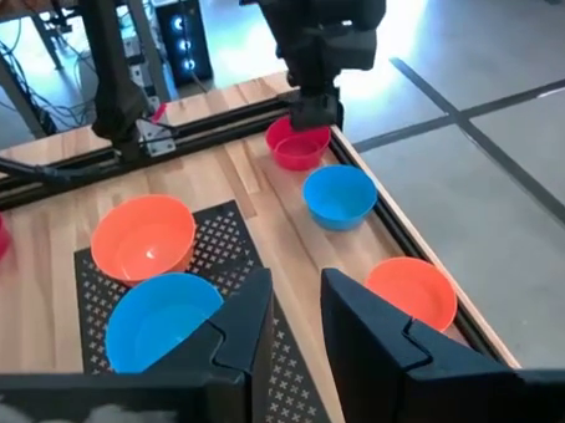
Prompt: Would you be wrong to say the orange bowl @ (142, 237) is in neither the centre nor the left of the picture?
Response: yes

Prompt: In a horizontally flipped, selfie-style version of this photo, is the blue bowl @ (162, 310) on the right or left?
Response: right

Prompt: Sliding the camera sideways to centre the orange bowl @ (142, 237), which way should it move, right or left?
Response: left

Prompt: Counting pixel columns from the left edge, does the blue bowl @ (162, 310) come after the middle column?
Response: no

